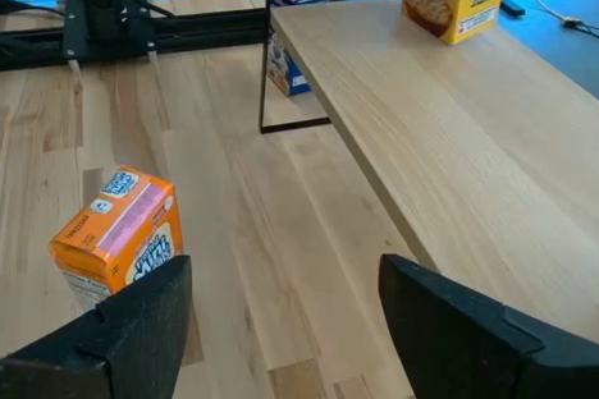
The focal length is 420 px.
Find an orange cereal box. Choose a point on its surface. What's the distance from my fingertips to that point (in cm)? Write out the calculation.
Where the fingertips would meet: pixel (290, 269), depth ≈ 10.9 cm
Orange cereal box: pixel (117, 230), depth ≈ 23.9 cm
Ahead = object depth - fingertip depth = 23.9 - 10.9 = 13.0 cm
Right of the fingertips ≈ -8.7 cm
Down from the fingertips ≈ 0.0 cm
Distance = √(ahead² + right² + down²) = √(13.0² + (-8.7)² + 0.0²) = 15.6 cm
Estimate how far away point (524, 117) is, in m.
0.28
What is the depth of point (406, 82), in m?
0.31
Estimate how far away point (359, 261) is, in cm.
37.9
